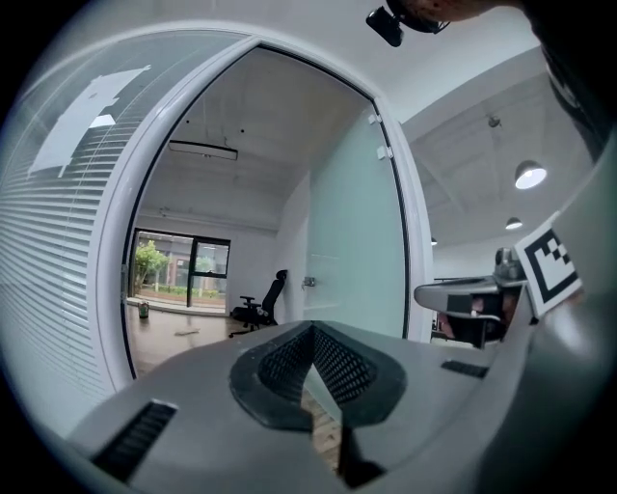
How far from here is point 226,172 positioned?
312.2 centimetres

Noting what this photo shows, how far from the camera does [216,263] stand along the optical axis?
131.57 inches

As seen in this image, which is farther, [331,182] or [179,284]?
[179,284]

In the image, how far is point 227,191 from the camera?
3.256m

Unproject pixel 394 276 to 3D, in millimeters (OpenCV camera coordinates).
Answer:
(398, 135, 614)

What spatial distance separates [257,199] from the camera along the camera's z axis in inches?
138.98

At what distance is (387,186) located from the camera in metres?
0.693

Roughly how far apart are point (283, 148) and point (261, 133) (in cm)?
51.7

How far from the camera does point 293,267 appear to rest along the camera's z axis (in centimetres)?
215.5

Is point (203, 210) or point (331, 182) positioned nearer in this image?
point (331, 182)

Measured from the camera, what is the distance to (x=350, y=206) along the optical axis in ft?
3.132

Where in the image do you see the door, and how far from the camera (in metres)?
(352,250), 0.895 metres

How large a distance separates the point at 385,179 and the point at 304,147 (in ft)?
8.189

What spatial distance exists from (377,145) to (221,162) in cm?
347.7

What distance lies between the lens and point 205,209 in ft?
9.859

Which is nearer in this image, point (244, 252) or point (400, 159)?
point (400, 159)

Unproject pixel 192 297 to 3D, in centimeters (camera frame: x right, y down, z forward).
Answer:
(-295.3, 126.9, 298.7)

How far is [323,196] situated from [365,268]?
2.689ft
